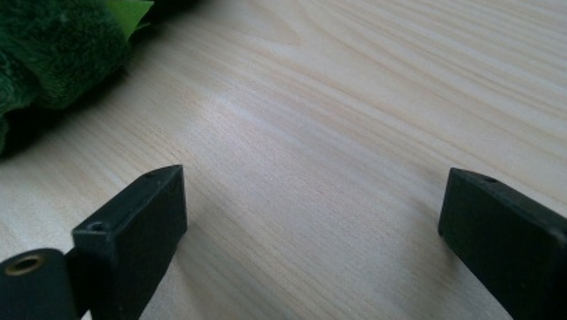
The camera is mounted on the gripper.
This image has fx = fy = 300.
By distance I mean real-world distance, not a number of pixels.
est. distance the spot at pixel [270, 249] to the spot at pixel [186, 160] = 1.8 in
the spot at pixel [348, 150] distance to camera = 4.5 in
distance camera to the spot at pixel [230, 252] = 3.8 in
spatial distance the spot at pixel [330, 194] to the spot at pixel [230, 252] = 1.6 in
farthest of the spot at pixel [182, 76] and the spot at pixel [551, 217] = The spot at pixel [182, 76]
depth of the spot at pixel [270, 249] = 3.8 in
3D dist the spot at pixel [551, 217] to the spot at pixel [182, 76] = 5.2 in
